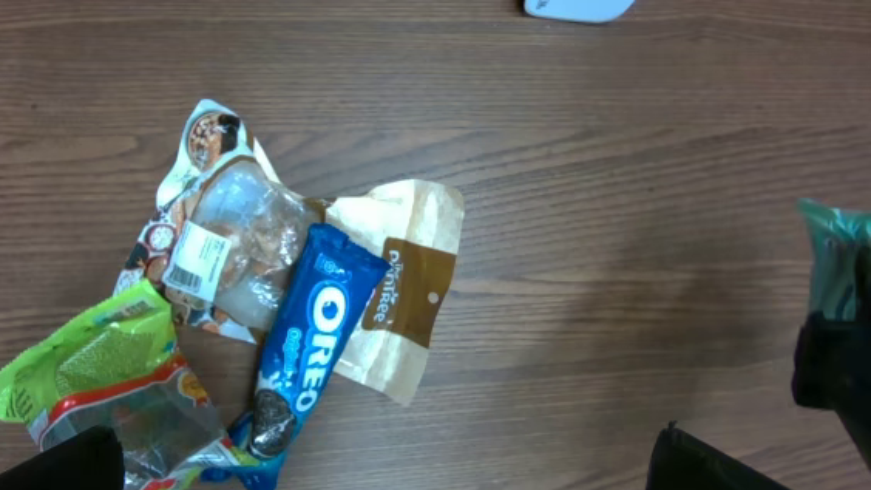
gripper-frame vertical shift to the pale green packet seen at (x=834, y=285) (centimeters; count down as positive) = 5
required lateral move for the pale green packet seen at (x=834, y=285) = right
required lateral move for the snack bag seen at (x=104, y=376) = left
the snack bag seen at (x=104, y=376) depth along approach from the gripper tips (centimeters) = 18
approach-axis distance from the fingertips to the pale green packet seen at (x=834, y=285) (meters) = 0.18
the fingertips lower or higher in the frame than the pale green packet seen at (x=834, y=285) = lower
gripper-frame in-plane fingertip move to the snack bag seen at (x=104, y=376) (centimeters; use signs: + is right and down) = [-17, 12]
